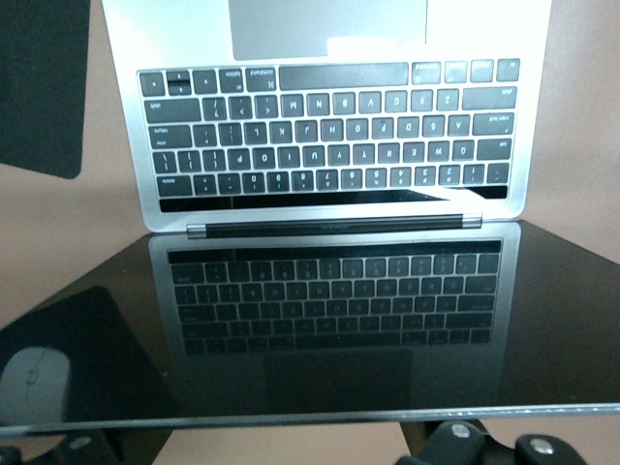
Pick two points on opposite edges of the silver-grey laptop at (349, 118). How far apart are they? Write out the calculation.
Actual span ≈ 30.2 cm
Opposite edges: (126, 118), (535, 118)
Span in pixels = 535 − 126 = 409 px
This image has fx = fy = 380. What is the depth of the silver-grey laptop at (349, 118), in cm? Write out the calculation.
Distance = focal length × actual span ÷ span in pixels = 380 × 30.2 ÷ 409 = 28.1 cm
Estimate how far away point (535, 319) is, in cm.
17.1
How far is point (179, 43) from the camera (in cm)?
25.9
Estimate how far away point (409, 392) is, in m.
0.13
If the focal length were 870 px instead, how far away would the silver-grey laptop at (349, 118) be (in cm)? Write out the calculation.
Distance = focal length × actual span ÷ span in pixels = 870 × 30.2 ÷ 409 = 64.2 cm
